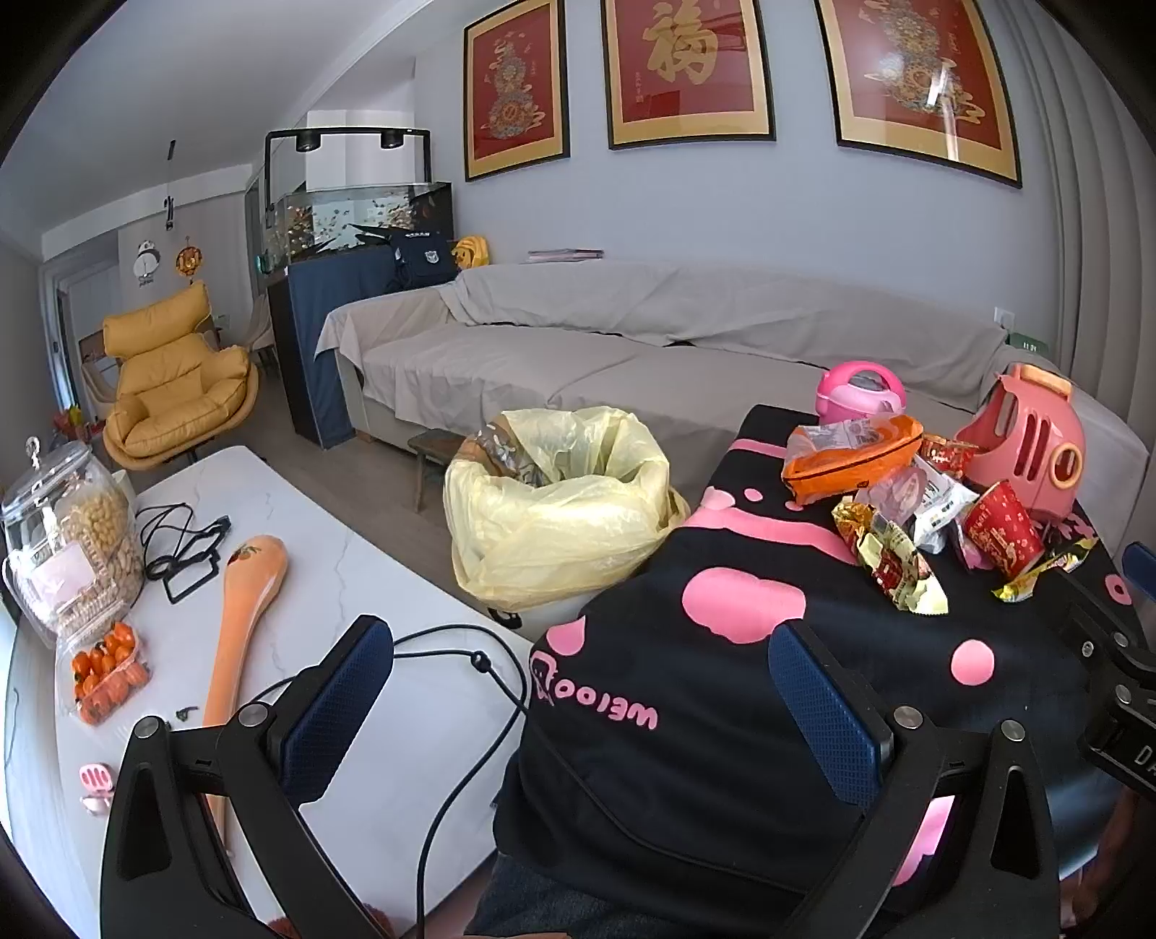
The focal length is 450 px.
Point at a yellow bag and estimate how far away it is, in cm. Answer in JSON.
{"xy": [557, 506], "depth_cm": 38.3}
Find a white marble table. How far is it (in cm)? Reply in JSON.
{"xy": [347, 578], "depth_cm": 48.7}
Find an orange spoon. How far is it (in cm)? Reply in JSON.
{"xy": [243, 615], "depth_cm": 37.5}
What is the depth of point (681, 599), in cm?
31.3
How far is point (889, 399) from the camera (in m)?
0.439
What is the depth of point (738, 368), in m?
1.119
